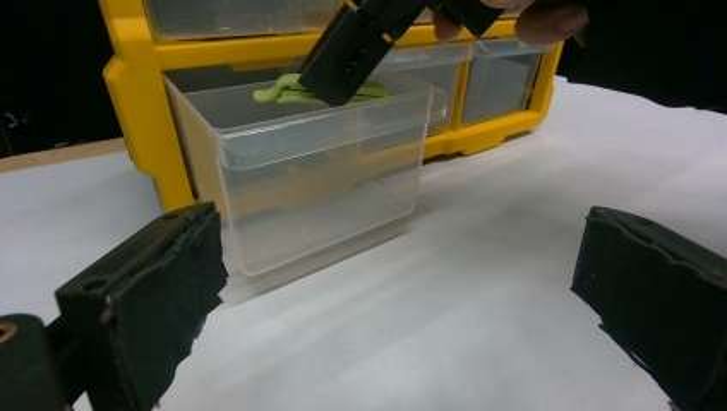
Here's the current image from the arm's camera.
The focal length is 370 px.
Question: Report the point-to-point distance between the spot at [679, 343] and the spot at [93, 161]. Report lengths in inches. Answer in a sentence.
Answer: A straight line from the spot at [679, 343] to the spot at [93, 161] would be 16.5 inches long.

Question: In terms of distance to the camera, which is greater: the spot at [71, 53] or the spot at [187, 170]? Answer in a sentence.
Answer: From the camera's viewpoint, the farther of the spot at [71, 53] and the spot at [187, 170] is the spot at [71, 53].

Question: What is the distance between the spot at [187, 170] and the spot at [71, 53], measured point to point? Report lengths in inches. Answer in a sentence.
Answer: The distance separating the spot at [187, 170] and the spot at [71, 53] is roughly 56.5 inches.

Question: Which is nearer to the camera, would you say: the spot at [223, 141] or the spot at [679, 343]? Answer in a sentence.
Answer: Out of the spot at [223, 141] and the spot at [679, 343], closest to the camera is the spot at [679, 343].

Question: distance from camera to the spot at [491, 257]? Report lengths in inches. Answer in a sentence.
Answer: Seen from the camera, the spot at [491, 257] lies at a depth of 9.5 inches.

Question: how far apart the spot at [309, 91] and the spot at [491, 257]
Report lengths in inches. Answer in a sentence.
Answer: From the spot at [309, 91] to the spot at [491, 257] it is 6.0 inches.

